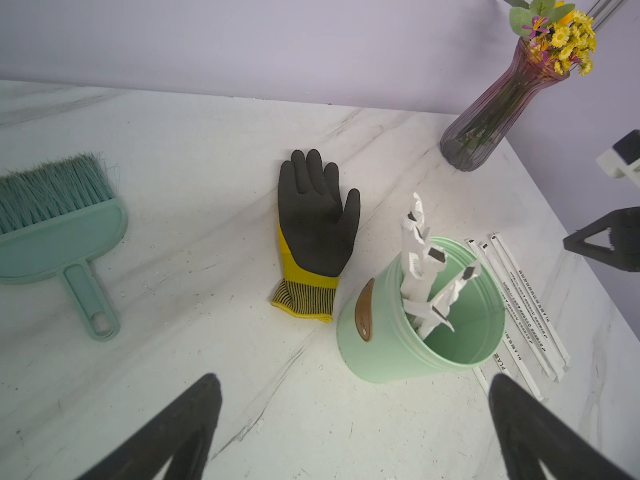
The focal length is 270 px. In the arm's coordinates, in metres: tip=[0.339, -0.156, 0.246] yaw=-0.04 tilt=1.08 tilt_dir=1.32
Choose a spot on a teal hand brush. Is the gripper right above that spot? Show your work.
Teal hand brush: at (51, 232)
Where the gripper would land: (280, 411)
Gap right in the image: about -0.243 m
Gap up in the image: about 0.139 m
Image right, in the arm's axes = (cos(yaw), sin(yaw)) = (cos(-0.04), sin(-0.04)) = (0.999, -0.040)
Image up, in the arm's axes = (-sin(yaw), cos(yaw)) = (0.040, 0.999)
Move = gap right * image right + gap up * image up = -0.243 * (0.999, -0.040) + 0.139 * (0.040, 0.999) = (-0.237, 0.149) m
Target = tip + move = (0.339, -0.156) + (-0.237, 0.149) = (0.102, -0.007) m
Distance to move = sqrt((-0.237)^2 + 0.149^2) = 0.280 m
Lined up (within 0.02 m)? 0.280 >= 0.02, so no
